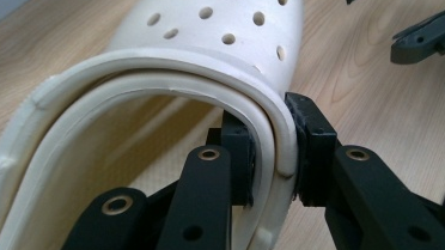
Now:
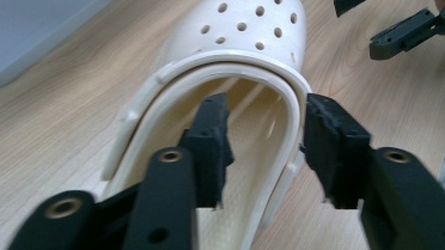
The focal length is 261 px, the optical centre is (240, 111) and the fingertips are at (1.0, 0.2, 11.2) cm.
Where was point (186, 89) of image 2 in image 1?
[84, 118]
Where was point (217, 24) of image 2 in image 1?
[171, 11]
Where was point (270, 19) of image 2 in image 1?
[249, 1]
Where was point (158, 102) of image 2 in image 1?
[46, 139]
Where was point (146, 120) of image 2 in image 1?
[31, 167]
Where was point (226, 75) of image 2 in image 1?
[147, 94]
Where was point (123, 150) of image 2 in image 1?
[6, 210]
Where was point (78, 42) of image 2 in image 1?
[7, 32]
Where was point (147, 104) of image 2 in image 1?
[34, 142]
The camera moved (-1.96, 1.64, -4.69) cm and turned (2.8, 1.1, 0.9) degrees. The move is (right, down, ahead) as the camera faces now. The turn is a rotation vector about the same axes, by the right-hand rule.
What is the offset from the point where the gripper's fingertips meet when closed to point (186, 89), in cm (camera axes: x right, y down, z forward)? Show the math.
In image 1: (84, 118)
Lens distortion: small
With the camera's turn undone = (84, 118) rotated by (-2.8, -1.1, -0.9) degrees = (77, 133)
Shift in x = 77 - 186 = -109 px
Pixels from centre = 77 - 240 = -163 px
Depth = (focal length × move right - pixels from centre × move ahead) / shift = (261 × (-1.96) - (-163) × (-4.69)) / (-109) = (-511.56 - 764.47) / (-109) = -1276.03 / (-109) = 11.7 cm
Right of the camera = (x - centre x) × depth / focal length = (186 - 240) × 11.7 / 261 = -2.4 cm
Down from the camera = (y - centre y) × depth / focal length = (89 - 111) × 11.7 / 261 = -1.0 cm
From the fingertips = (right, down, depth) - fingertips = (-2.4, -1.0, 11.7) - (1.0, 0.2, 11.2) = (-3.4, -1.2, 0.5) cm
Would closing now pinch that exact spot? maybe
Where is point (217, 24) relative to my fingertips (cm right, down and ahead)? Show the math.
In image 1: (171, 11)
Lens distortion: small
With the camera's turn undone = (171, 11) rotated by (-2.8, -1.1, -0.9) degrees = (165, 26)
Shift in x = 165 - 217 = -52 px
Pixels from centre = 165 - 240 = -75 px
Depth = (focal length × move right - pixels from centre × move ahead) / shift = (261 × (-1.96) - (-75) × (-4.69)) / (-52) = (-511.56 - 351.75) / (-52) = -863.31 / (-52) = 16.6 cm
Right of the camera = (x - centre x) × depth / focal length = (217 - 240) × 16.6 / 261 = -1.5 cm
Down from the camera = (y - centre y) × depth / focal length = (24 - 111) × 16.6 / 261 = -5.5 cm
From the fingertips = (right, down, depth) - fingertips = (-1.5, -5.5, 16.6) - (1.0, 0.2, 11.2) = (-2.5, -5.7, 5.4) cm
Would closing now pinch that exact spot? no
